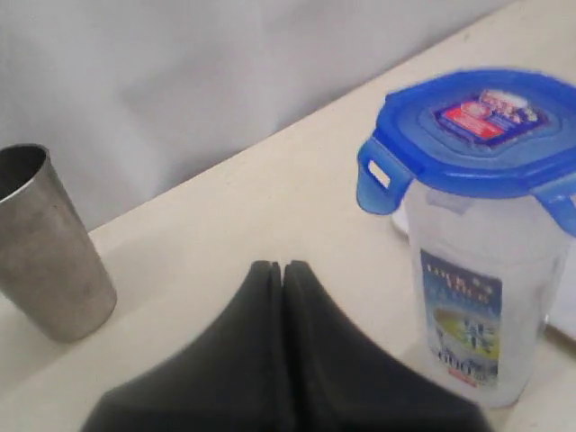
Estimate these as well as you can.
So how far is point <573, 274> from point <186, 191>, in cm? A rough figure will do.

38

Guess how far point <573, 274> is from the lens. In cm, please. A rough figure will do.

31

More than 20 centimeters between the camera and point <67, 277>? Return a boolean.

true

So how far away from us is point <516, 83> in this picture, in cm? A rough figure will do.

19

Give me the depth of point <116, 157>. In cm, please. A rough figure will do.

47

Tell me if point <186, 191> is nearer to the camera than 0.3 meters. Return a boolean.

false

